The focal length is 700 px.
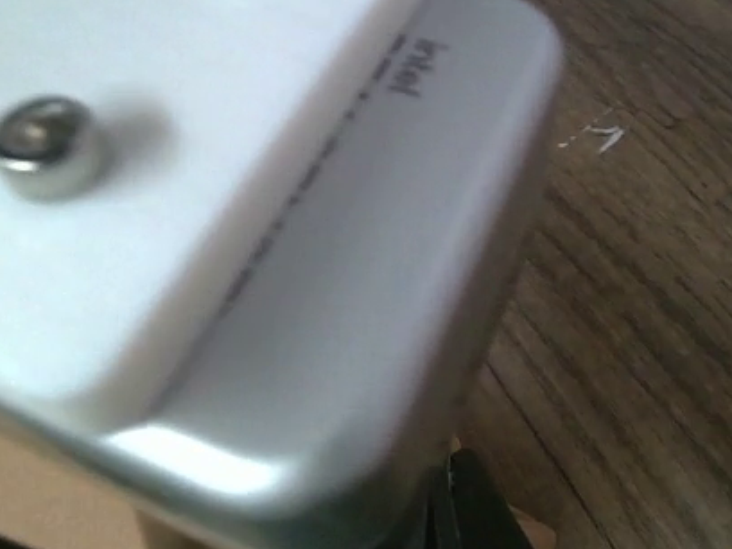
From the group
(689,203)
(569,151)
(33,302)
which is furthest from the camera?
(569,151)

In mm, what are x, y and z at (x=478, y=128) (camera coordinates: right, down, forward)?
(7, -9, 42)

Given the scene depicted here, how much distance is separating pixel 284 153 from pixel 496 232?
0.047 ft

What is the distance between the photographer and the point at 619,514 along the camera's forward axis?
20.5 cm

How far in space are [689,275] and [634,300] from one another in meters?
0.019

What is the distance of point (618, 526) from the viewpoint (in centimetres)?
20.4

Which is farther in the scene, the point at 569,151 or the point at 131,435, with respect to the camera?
the point at 569,151

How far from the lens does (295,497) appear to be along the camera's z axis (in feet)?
0.115

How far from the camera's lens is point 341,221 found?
4.0 cm

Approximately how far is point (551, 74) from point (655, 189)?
0.208 metres

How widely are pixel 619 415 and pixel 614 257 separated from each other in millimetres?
53

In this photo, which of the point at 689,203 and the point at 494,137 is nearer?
the point at 494,137

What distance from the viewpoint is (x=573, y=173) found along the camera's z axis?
0.248 m

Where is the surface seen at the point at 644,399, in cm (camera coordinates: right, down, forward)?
(8.6, 3.9, 21.3)

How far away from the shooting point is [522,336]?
0.769ft

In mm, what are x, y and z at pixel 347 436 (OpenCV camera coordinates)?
(-1, 8, 35)

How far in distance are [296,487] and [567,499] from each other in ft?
0.646

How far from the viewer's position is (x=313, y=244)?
0.040 m

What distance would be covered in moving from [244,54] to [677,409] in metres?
0.203

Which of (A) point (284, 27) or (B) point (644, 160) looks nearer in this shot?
(A) point (284, 27)

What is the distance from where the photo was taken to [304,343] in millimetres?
37

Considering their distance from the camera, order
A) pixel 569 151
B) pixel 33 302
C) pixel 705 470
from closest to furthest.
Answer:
1. pixel 33 302
2. pixel 705 470
3. pixel 569 151

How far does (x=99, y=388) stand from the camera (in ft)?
0.112
